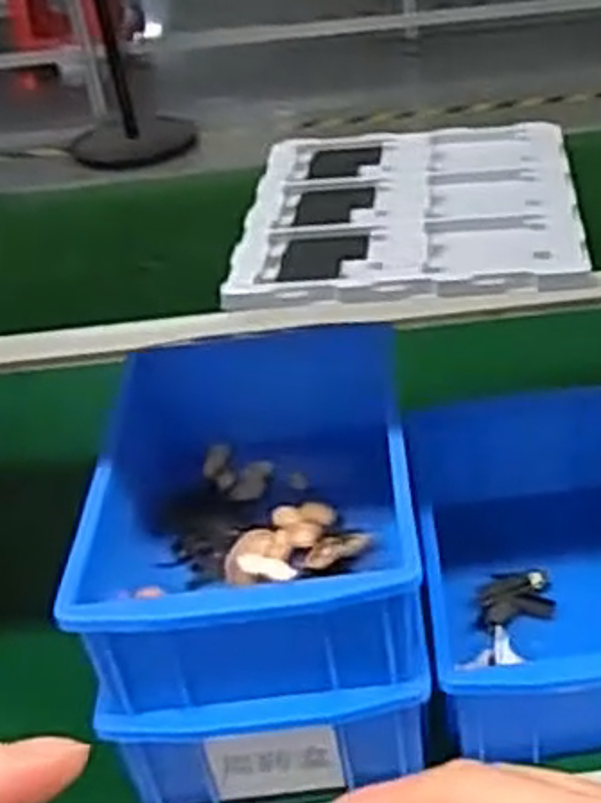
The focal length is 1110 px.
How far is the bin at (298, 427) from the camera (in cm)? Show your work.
Opposite edges: (233, 338), (233, 702)
True span ~ 16.6 cm
Span in the image = 702 - 338 = 364 px
Depth = focal length * true span / span in the image = 1110 * 16.6 / 364 = 50.6 cm
